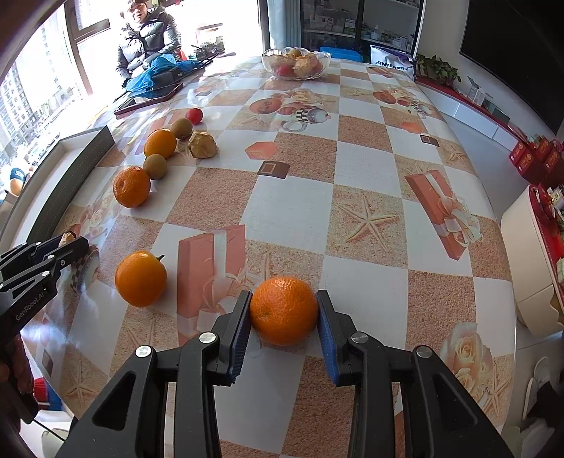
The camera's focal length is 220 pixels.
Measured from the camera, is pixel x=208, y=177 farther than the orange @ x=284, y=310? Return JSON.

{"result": true}

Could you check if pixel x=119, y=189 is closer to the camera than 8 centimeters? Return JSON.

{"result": false}

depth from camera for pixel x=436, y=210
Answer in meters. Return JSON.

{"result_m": 0.158}

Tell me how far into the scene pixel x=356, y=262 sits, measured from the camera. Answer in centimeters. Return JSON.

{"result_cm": 13.9}

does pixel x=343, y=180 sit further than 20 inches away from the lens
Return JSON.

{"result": false}

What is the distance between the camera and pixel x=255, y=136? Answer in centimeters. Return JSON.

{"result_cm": 21.0}

